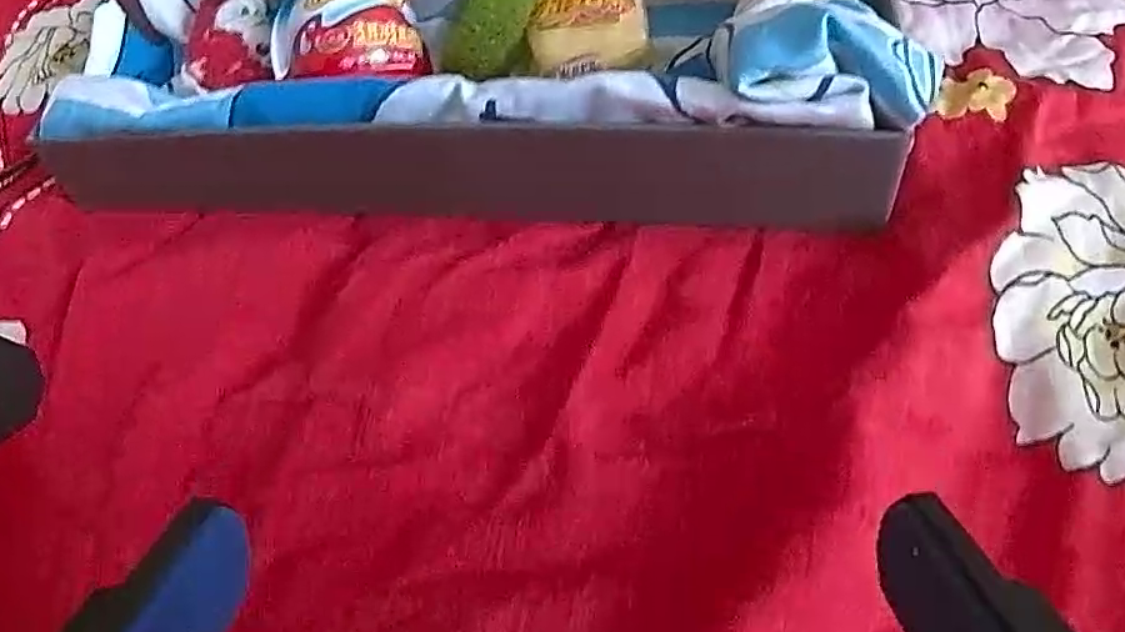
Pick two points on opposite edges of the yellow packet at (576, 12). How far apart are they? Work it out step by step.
Physical size: about 3.6 cm
Edges: (533, 14), (645, 9)
Apparent size = sqrt((645 - 533)^2 + (14 - 9)^2) = 112 px
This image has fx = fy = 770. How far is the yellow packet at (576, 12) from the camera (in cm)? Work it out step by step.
Depth = focal length * physical size / apparent size = 770 * 3.6 / 112 = 24.8 cm
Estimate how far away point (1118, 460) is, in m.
0.150
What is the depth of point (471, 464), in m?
0.178
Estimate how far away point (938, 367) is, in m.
0.163
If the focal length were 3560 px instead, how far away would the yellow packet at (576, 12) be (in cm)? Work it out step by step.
Depth = focal length * physical size / apparent size = 3560 * 3.6 / 112 = 114.4 cm
